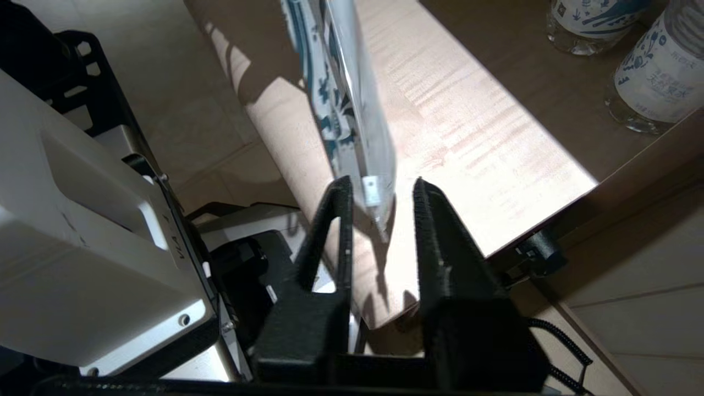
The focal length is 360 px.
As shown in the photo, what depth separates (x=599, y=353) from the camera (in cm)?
90.5

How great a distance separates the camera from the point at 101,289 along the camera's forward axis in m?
0.262

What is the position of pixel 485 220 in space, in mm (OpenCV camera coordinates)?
(104, 17, 274)

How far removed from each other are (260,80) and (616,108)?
0.317 meters

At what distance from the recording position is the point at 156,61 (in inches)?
57.80

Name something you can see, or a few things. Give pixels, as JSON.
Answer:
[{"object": "zip slider", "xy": [372, 191]}]

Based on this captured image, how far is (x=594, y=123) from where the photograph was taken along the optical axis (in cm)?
29.6

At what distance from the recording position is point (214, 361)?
1.114 feet

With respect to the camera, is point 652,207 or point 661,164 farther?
point 652,207

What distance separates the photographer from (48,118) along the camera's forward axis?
271 millimetres

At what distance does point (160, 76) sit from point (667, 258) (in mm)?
1639

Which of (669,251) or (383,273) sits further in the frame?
(669,251)

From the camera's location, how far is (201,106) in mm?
1343

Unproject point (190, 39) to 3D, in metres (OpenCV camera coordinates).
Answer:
(-0.682, -0.668, 1.490)

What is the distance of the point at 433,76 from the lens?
1.086 ft

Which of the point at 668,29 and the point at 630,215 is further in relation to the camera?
the point at 630,215

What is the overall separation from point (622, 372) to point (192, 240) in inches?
40.48

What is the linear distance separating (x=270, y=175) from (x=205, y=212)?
313 millimetres
